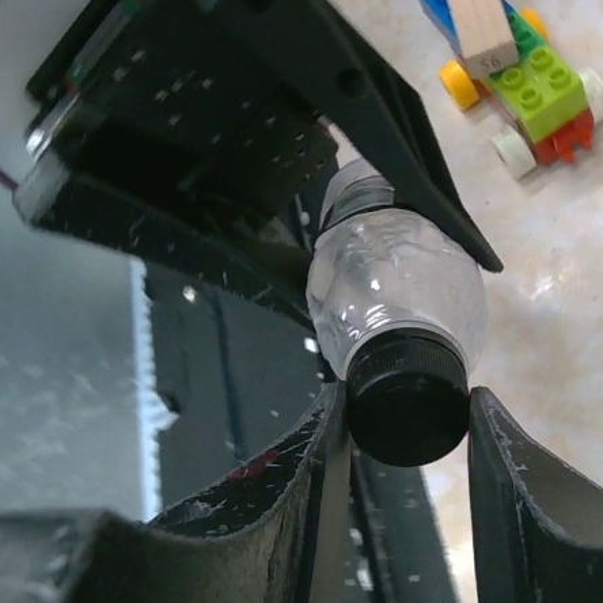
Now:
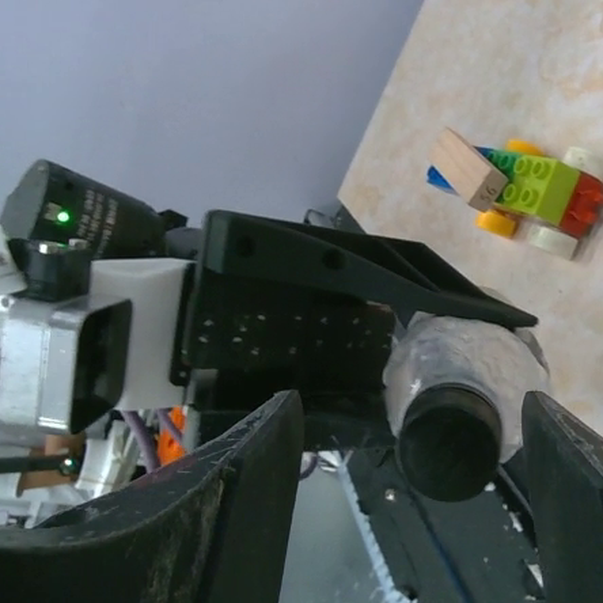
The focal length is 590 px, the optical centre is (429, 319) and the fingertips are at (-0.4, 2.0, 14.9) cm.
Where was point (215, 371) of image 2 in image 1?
[103, 115]
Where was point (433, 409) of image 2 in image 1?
[415, 372]
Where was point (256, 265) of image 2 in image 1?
[255, 29]
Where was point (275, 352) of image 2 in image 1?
[192, 130]
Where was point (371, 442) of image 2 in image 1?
[265, 299]
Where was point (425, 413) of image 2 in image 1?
[404, 372]
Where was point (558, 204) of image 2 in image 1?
[549, 123]
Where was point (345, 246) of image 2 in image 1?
[368, 70]
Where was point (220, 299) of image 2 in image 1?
[172, 34]
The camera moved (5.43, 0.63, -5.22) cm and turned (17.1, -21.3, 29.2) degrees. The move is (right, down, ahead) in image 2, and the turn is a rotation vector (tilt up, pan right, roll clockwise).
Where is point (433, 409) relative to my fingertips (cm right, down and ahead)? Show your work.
Same point in image 1: (415, 372)
Lens distortion: small
Corrected for the turn = (415, 372) rotated by (-17.1, 21.3, -29.2) degrees = (725, 504)
Shift in x = 725 - 433 = 292 px
Pixels from centre = 725 - 429 = 296 px
Depth = (focal length × move right - pixels from centre × move ahead) / shift = (590 × 5.43 - 296 × (-5.22)) / 292 = (3203.7 - (-1545.12)) / 292 = 4748.82 / 292 = 16.3 cm
Right of the camera = (x - centre x) × depth / focal length = (433 - 429) × 16.3 / 590 = 0.1 cm
Down from the camera = (y - centre y) × depth / focal length = (409 - 319) × 16.3 / 590 = 2.5 cm
Offset = (right, down, depth) - fingertips = (0.1, 2.5, 16.3) - (-0.4, 2.0, 14.9) = (0.5, 0.5, 1.4) cm
Between the fingers? maybe
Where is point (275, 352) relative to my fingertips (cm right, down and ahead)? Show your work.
Same point in image 1: (192, 130)
Lens distortion: small
Corrected for the turn = (192, 130) rotated by (-17.1, 21.3, -29.2) degrees = (406, 386)
Shift in x = 406 - 275 = 131 px
Pixels from centre = 406 - 429 = -23 px
Depth = (focal length × move right - pixels from centre × move ahead) / shift = (590 × 5.43 - (-23) × (-5.22)) / 131 = (3203.7 - 120.06) / 131 = 3083.64 / 131 = 23.5 cm
Right of the camera = (x - centre x) × depth / focal length = (275 - 429) × 23.5 / 590 = -6.1 cm
Down from the camera = (y - centre y) × depth / focal length = (352 - 319) × 23.5 / 590 = 1.3 cm
Offset = (right, down, depth) - fingertips = (-6.1, 1.3, 23.5) - (-0.4, 2.0, 14.9) = (-5.7, -0.7, 8.6) cm
Between the fingers? no
